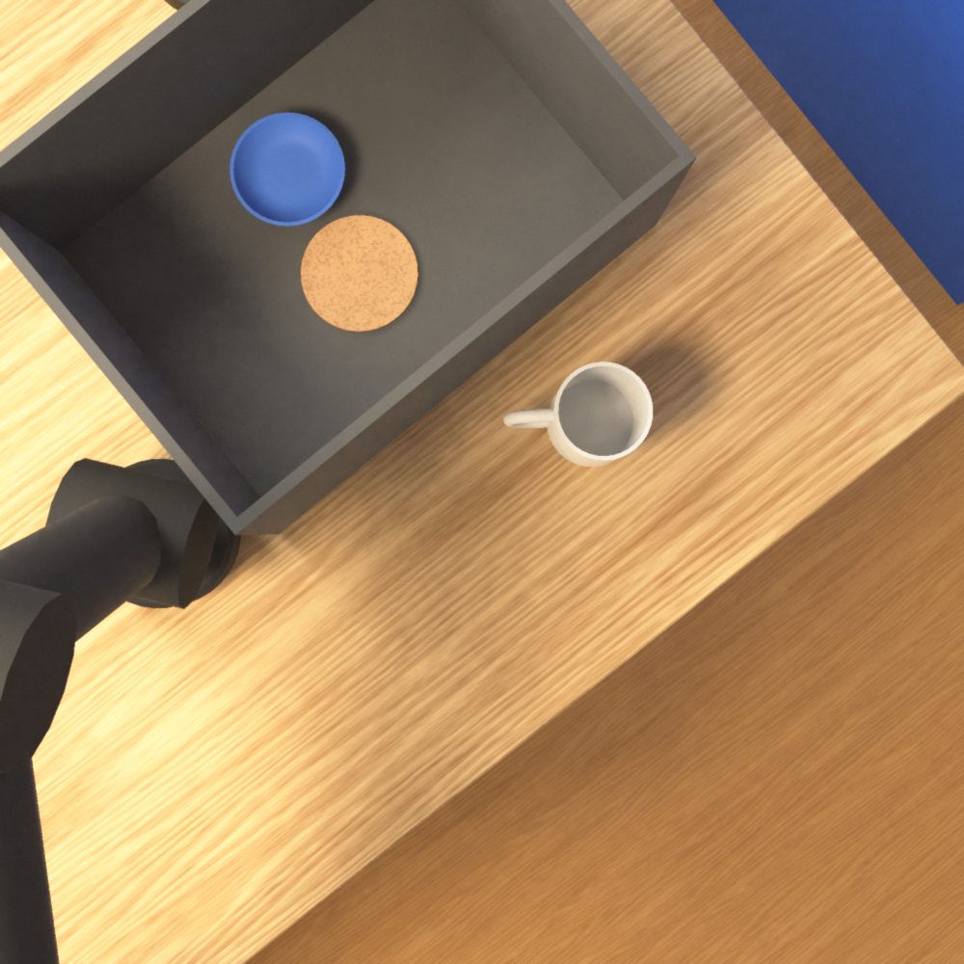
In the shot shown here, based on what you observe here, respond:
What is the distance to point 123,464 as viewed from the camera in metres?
0.926

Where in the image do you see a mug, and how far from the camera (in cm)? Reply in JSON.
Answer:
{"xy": [594, 415], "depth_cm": 92.8}

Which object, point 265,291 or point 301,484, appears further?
point 265,291

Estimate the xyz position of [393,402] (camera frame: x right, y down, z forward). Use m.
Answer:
(-0.059, -0.053, 0.760)

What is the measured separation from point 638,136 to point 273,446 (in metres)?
0.373

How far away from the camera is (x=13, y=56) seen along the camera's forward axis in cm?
94.0

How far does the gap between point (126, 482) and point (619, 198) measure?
17.80 inches

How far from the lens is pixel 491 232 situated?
0.935m

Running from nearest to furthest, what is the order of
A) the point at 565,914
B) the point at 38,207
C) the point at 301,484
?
the point at 301,484 → the point at 38,207 → the point at 565,914

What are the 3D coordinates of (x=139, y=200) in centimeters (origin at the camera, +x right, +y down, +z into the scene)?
(-28.0, -23.0, 93.3)

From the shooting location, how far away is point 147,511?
78.7cm

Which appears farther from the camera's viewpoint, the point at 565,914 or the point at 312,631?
the point at 565,914

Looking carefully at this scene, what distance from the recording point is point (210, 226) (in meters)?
0.933

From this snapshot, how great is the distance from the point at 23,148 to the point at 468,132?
349 millimetres

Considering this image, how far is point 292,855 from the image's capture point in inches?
35.97

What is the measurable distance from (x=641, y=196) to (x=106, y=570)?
422 millimetres

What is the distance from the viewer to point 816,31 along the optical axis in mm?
1446

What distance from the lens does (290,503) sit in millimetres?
816
